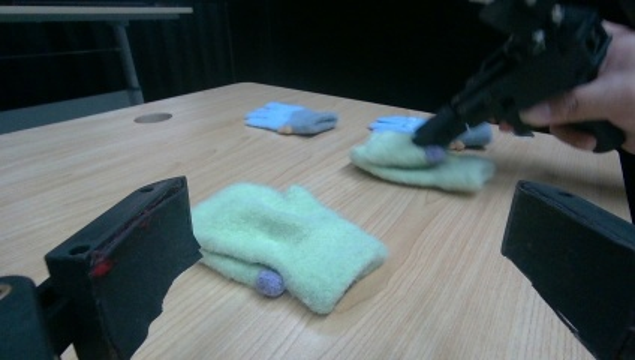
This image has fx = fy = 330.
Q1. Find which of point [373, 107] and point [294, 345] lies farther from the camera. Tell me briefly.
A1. point [373, 107]

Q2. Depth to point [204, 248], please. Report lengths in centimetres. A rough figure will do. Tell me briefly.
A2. Looks like 19 centimetres.

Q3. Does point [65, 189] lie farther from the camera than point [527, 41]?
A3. yes

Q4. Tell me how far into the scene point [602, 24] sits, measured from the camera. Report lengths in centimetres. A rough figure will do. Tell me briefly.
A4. Looks like 21 centimetres.

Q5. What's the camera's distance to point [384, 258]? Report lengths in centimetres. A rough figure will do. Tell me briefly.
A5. The depth is 19 centimetres.

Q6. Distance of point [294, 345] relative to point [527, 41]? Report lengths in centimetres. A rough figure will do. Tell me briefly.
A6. Best guess: 24 centimetres.

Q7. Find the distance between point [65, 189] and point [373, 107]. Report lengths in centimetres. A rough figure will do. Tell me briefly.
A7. ~40 centimetres

